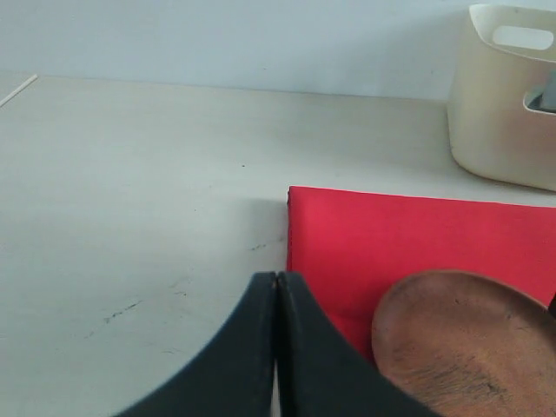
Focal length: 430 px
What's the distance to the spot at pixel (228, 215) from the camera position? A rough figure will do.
0.42 meters
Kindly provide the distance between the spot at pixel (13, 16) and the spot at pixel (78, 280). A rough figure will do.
0.47 meters
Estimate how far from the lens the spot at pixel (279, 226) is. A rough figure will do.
0.41 meters
